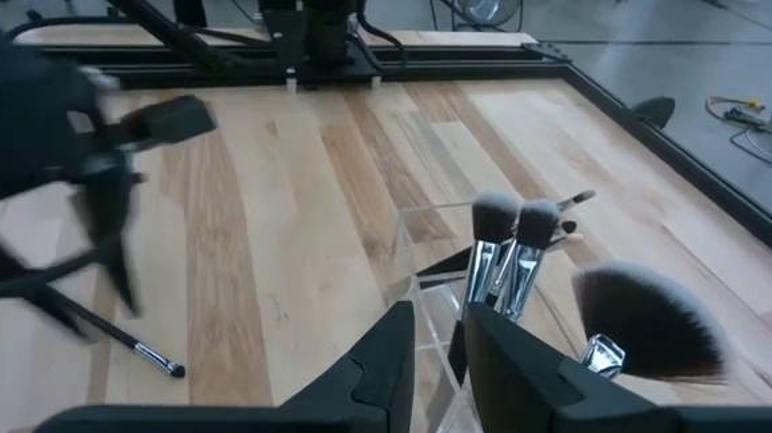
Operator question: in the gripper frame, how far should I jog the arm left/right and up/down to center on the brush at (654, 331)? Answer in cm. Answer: Right: 9.1 centimeters, down: 3.8 centimeters
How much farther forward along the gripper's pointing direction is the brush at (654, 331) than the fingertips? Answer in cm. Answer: ~5.2 centimeters
